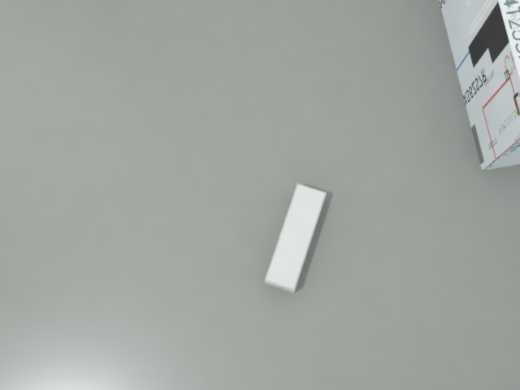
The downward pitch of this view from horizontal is 77 deg.
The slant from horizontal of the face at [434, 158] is 0 deg.
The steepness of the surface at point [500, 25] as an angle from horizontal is 90 deg.
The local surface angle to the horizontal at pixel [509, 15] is 1 deg.
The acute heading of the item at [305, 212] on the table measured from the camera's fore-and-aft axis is 21 deg.
